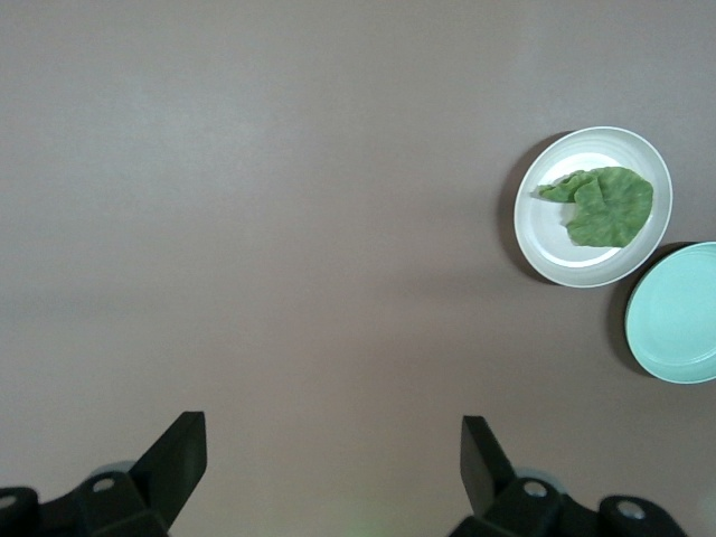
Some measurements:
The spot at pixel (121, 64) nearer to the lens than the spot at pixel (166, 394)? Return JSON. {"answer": true}
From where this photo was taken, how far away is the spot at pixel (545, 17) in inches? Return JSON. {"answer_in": 19.8}
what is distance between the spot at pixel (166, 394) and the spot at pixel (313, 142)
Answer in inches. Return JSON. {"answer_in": 15.5}
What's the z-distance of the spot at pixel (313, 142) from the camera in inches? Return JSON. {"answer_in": 20.6}
